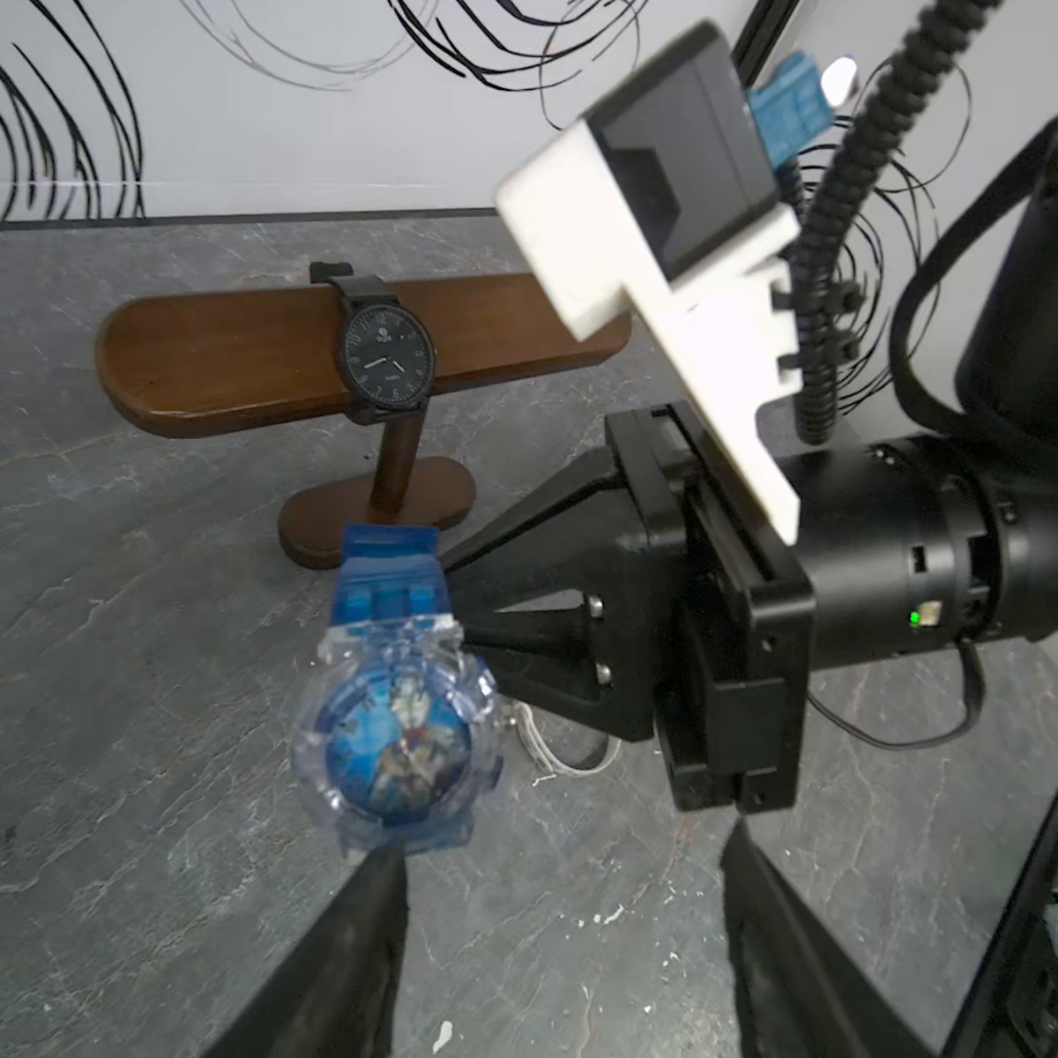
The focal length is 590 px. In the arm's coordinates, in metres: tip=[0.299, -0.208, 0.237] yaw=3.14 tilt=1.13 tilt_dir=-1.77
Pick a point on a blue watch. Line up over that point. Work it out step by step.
Blue watch: at (397, 733)
Spot straight below the gripper: (368, 948)
Gap right in the picture ~ -0.028 m (measured parallel to the ground, though from here the point appears right of the landing spot)
Gap up in the picture ~ 0.019 m
Picture right, in the arm's axes = (cos(yaw), sin(yaw)) = (cos(3.14), sin(3.14)) = (-1.000, 0.002)
Picture up, in the arm's axes = (-sin(yaw), cos(yaw)) = (-0.002, -1.000)
Move = gap right * picture right + gap up * picture up = -0.028 * (-1.000, 0.002) + 0.019 * (-0.002, -1.000) = (0.028, -0.019) m
Target = tip + move = (0.299, -0.208) + (0.028, -0.019) = (0.327, -0.227) m
Distance to move = sqrt(0.028**2 + (-0.019)**2) = 0.034 m
Lined up to begin with (within 0.02 m)? 0.034 >= 0.02, so no
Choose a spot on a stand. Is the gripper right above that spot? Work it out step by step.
Stand: at (232, 367)
Spot straight below the gripper: (368, 948)
Gap right in the picture ~ -0.097 m
Gap up in the picture ~ 0.158 m
Picture right, in the arm's axes = (cos(yaw), sin(yaw)) = (cos(3.14), sin(3.14)) = (-1.000, 0.002)
Picture up, in the arm's axes = (-sin(yaw), cos(yaw)) = (-0.002, -1.000)
Move = gap right * picture right + gap up * picture up = -0.097 * (-1.000, 0.002) + 0.158 * (-0.002, -1.000) = (0.097, -0.158) m
Target = tip + move = (0.299, -0.208) + (0.097, -0.158) = (0.396, -0.366) m
Distance to move = sqrt(0.097**2 + (-0.158)**2) = 0.185 m
Lined up (within 0.02 m)? 0.185 >= 0.02, so no
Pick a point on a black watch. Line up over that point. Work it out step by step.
Black watch: at (388, 362)
Spot straight below the gripper: (368, 948)
Gap right in the picture ~ -0.045 m (measured parallel to the ground, though from here the point appears right of the landing spot)
Gap up in the picture ~ 0.181 m
Picture right, in the arm's axes = (cos(yaw), sin(yaw)) = (cos(3.14), sin(3.14)) = (-1.000, 0.002)
Picture up, in the arm's axes = (-sin(yaw), cos(yaw)) = (-0.002, -1.000)
Move = gap right * picture right + gap up * picture up = -0.045 * (-1.000, 0.002) + 0.181 * (-0.002, -1.000) = (0.045, -0.181) m
Target = tip + move = (0.299, -0.208) + (0.045, -0.181) = (0.344, -0.389) m
Distance to move = sqrt(0.045**2 + (-0.181)**2) = 0.187 m
Lined up to begin with (within 0.02 m)? 0.187 >= 0.02, so no
